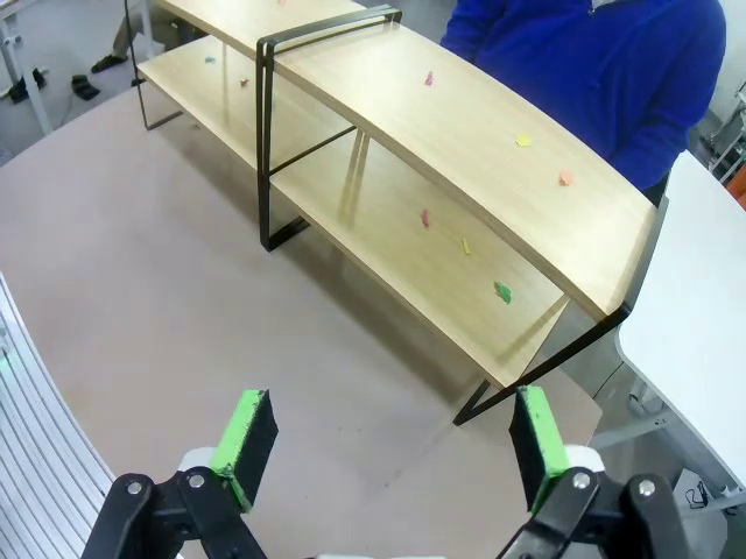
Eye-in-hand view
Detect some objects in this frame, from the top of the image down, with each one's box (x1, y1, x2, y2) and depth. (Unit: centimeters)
black shoe: [91, 55, 128, 73]; 211.0 cm
black shoe: [71, 75, 100, 101]; 198.4 cm
white table: [0, 90, 526, 558]; 60.1 cm
white table: [591, 153, 746, 487]; 74.8 cm
green paper scrap: [494, 282, 512, 304]; 50.6 cm

